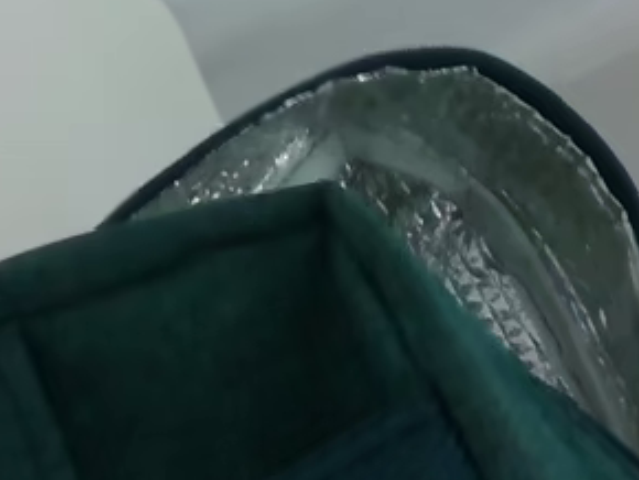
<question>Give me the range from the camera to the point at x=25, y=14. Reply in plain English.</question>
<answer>The point at x=25, y=14 is at a depth of 24.4 in.</answer>
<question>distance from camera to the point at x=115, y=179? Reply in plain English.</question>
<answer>In this image, the depth of the point at x=115, y=179 is roughly 25.1 in.</answer>
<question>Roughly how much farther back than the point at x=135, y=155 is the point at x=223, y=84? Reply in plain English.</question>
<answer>The extra depth of the point at x=223, y=84 over the point at x=135, y=155 is 16.4 in.</answer>
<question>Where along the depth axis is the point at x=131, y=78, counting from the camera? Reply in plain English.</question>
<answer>Relative to the camera, the point at x=131, y=78 sits at a depth of 28.9 in.</answer>
